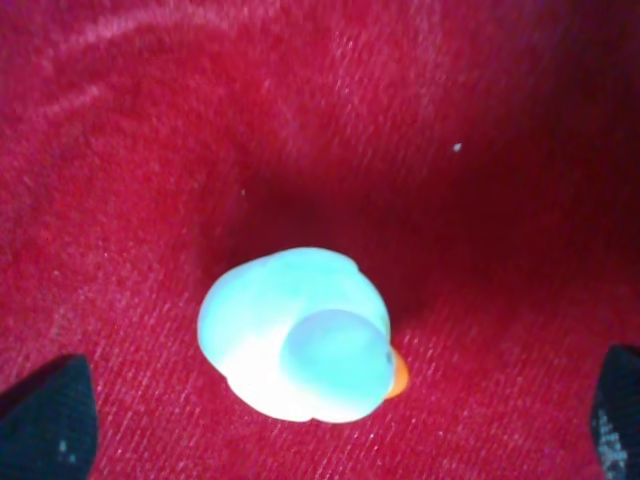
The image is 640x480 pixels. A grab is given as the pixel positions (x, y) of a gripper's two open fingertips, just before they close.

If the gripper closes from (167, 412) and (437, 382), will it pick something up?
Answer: No

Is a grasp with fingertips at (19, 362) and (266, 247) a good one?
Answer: No

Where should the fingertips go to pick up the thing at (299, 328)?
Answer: [[162, 333], [437, 320]]

